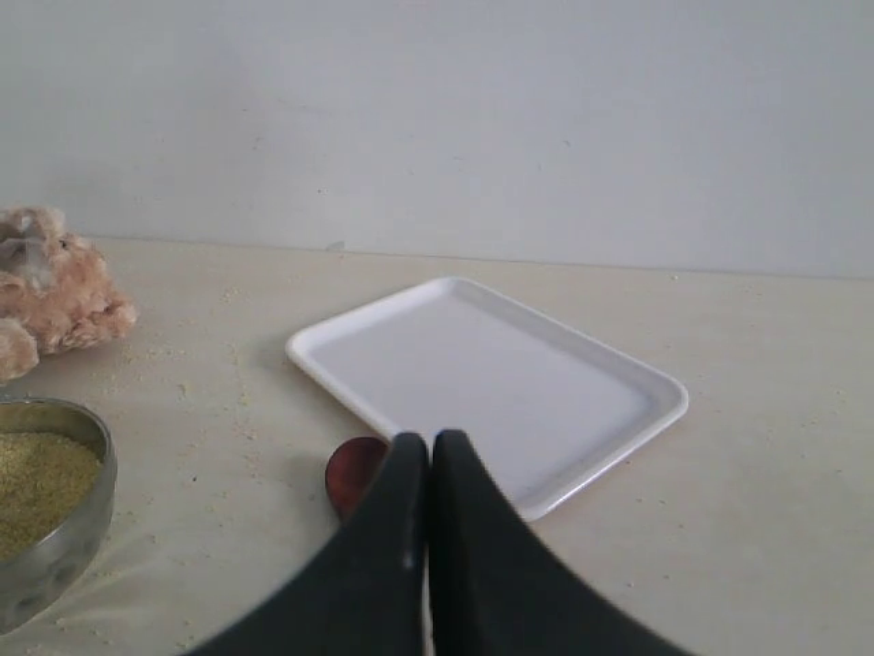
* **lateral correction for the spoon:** left
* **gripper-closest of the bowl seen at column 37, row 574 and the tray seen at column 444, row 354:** the bowl
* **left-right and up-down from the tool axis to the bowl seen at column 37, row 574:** left by 17.3 cm / down by 14.6 cm
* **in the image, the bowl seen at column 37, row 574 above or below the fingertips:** below
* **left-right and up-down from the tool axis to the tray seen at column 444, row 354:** right by 1.3 cm / down by 15.4 cm
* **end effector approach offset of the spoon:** 23.3 cm
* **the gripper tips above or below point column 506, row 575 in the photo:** above
